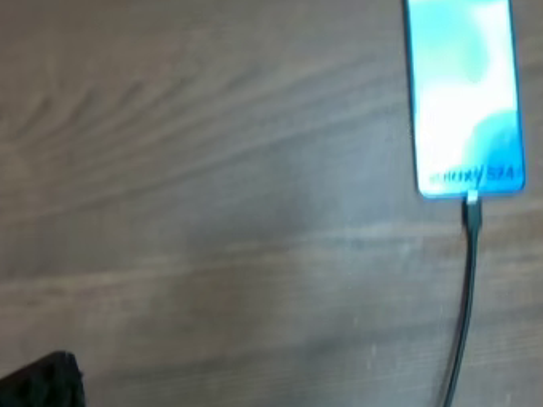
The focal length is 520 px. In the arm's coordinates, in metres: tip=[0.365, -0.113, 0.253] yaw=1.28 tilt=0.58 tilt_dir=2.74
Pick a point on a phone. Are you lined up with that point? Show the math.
Phone: pixel (467, 115)
Spot straight below the gripper: (306, 292)
Offset right in the image: about 0.110 m
Offset up in the image: about 0.122 m
Image right, in the arm's axes = (cos(yaw), sin(yaw)) = (cos(1.28), sin(1.28)) = (0.287, 0.958)
Image up, in the arm's axes = (-sin(yaw), cos(yaw)) = (-0.958, 0.287)
Move = offset right * image right + offset up * image up = 0.110 * (0.287, 0.958) + 0.122 * (-0.958, 0.287) = (-0.085, 0.140) m
New position = tip + move = (0.365, -0.113) + (-0.085, 0.140) = (0.280, 0.027) m
Distance to move = sqrt((-0.085)^2 + 0.140^2) = 0.164 m
Lined up (within 0.02 m)? 0.164 >= 0.02, so no
